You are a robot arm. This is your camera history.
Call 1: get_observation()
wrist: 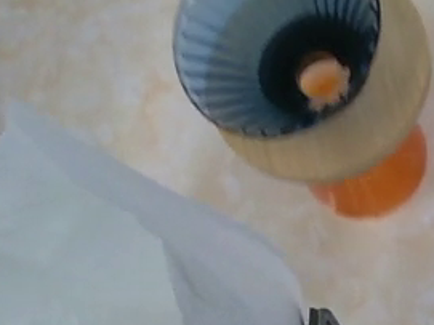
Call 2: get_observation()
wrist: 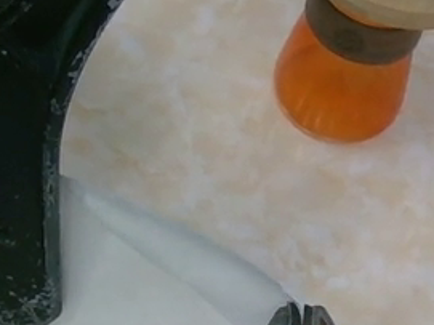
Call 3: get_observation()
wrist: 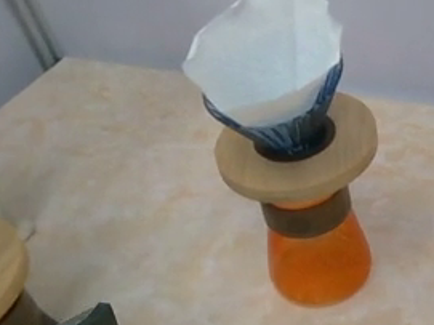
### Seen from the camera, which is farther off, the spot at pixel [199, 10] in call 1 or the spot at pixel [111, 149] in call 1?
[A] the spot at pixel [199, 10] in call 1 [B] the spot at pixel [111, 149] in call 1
B

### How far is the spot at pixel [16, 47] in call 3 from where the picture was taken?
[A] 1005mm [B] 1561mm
A

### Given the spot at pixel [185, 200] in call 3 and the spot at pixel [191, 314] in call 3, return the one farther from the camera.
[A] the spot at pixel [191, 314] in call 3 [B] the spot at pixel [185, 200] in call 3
B

